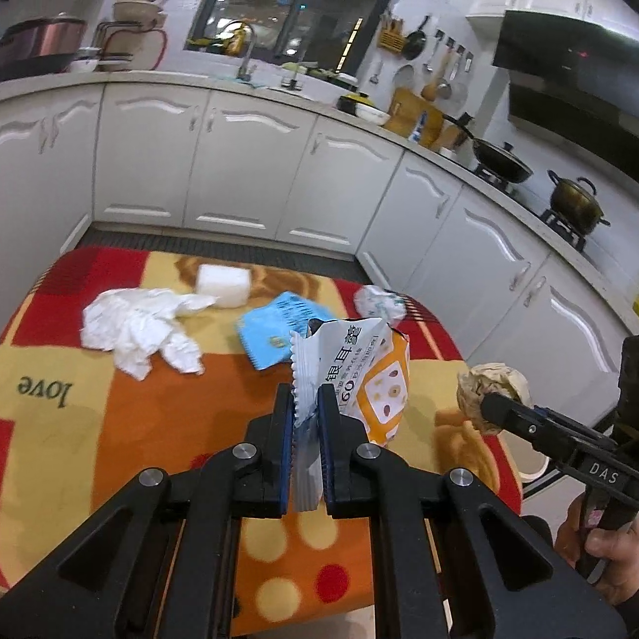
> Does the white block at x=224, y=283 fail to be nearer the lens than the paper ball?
Yes.
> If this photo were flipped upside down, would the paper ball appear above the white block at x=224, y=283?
Yes.
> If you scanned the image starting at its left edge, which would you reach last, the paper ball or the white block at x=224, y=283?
The paper ball.
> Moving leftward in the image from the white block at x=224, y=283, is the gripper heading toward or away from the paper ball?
Away from.
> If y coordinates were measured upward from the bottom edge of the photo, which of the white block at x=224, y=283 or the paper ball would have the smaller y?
The paper ball.
